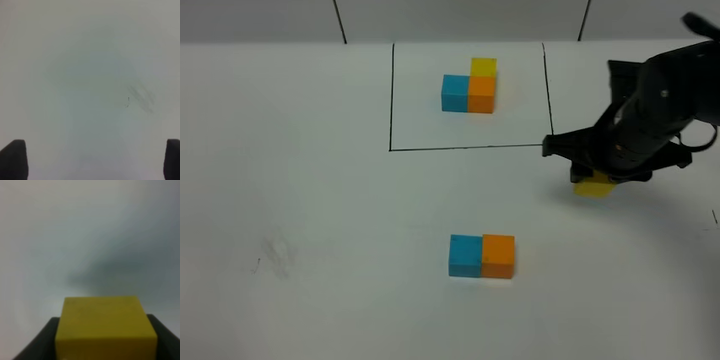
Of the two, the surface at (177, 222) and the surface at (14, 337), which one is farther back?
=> the surface at (14, 337)
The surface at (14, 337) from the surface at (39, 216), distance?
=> 14.0 centimeters
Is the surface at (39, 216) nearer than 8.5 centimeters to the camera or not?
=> nope
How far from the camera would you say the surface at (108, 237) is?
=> 18.6 centimeters
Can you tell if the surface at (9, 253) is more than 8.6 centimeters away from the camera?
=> yep
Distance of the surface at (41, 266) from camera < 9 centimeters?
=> nope
